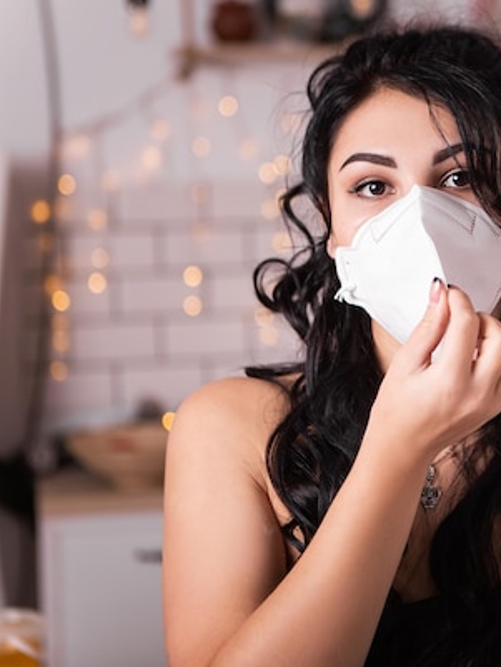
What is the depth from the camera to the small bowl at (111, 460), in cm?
301.4
